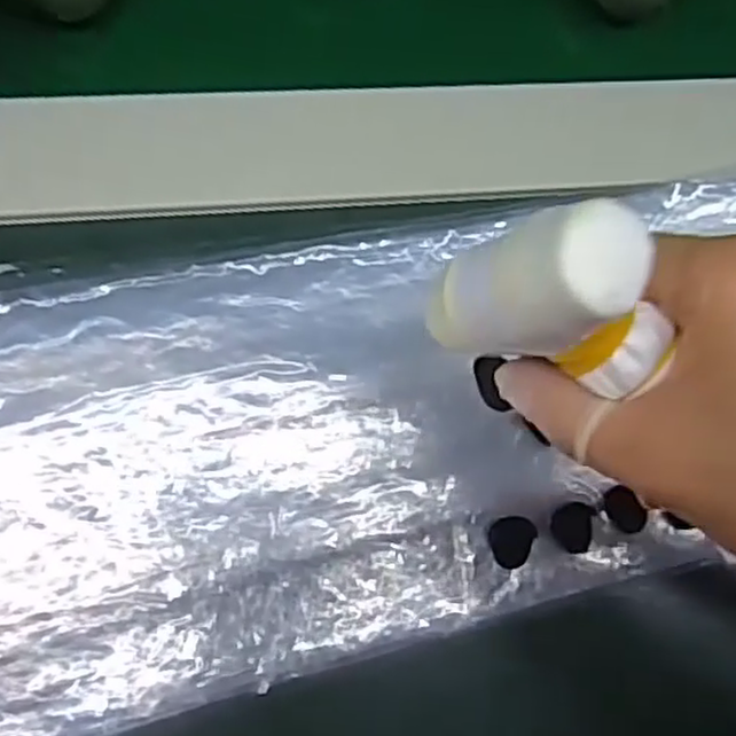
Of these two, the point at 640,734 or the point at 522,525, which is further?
the point at 640,734

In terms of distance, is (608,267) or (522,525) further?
(522,525)

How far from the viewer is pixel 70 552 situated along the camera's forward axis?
0.797 ft

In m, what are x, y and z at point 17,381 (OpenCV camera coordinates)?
(-0.112, 0.007, 0.255)

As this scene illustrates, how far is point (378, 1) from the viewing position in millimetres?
378

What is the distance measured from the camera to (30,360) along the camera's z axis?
25.9 centimetres

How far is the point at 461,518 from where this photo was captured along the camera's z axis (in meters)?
0.273

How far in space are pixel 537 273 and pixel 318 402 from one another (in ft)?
0.369

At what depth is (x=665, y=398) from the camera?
18.9 centimetres

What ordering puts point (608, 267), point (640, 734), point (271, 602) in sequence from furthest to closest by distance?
point (640, 734)
point (271, 602)
point (608, 267)

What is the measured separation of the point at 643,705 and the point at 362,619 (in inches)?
6.27

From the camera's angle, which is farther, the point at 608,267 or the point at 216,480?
the point at 216,480

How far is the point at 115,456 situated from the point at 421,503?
102 mm

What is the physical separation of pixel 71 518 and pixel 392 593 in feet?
0.352

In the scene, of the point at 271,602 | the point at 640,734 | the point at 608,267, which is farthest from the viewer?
the point at 640,734

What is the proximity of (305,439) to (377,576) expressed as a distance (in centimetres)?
5.2

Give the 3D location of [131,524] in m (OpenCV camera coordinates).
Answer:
(-0.076, 0.052, 0.248)

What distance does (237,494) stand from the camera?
25.9 centimetres

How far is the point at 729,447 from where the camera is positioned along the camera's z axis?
0.589 feet

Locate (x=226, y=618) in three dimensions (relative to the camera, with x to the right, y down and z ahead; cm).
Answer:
(-4.6, 8.3, 24.9)

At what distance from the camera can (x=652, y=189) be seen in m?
0.314

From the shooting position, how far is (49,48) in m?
0.314

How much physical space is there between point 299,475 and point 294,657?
6.0 cm
